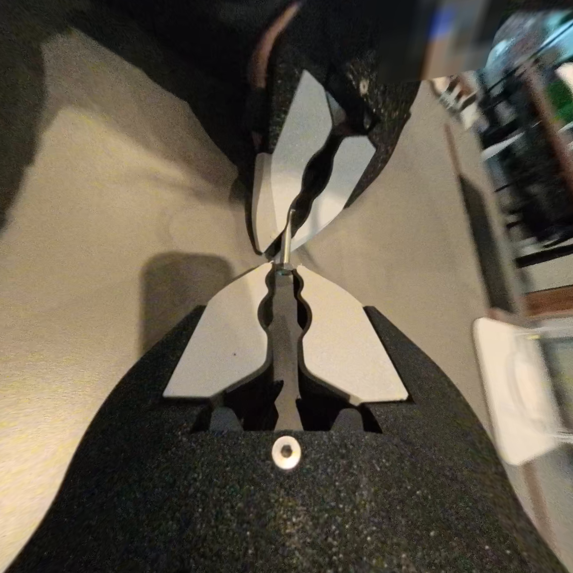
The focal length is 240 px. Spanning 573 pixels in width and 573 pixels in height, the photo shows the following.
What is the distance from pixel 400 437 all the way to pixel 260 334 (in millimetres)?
47

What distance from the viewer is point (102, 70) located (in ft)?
0.465

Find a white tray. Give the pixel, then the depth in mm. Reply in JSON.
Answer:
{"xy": [511, 387], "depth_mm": 321}

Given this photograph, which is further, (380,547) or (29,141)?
(29,141)

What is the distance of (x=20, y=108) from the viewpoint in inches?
4.54

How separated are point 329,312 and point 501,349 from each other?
1.258ft

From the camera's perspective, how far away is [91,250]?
0.116 metres

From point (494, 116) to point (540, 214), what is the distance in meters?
2.396

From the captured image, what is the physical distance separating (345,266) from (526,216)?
261.4 centimetres

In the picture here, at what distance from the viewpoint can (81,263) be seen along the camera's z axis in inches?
4.43

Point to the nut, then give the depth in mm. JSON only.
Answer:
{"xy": [283, 269], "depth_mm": 136}

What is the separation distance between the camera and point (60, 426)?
95mm

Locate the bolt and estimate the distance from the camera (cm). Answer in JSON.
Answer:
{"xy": [286, 238], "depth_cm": 14.3}

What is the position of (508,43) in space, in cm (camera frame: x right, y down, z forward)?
(336.8, -368.4, 363.9)

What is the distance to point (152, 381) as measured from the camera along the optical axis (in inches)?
2.61

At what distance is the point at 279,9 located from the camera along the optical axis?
13.7 centimetres

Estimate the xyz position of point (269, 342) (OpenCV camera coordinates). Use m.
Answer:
(-0.006, 0.018, 0.078)

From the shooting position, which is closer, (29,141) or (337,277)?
(29,141)

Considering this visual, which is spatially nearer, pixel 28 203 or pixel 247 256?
pixel 28 203

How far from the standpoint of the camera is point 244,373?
6.8 centimetres
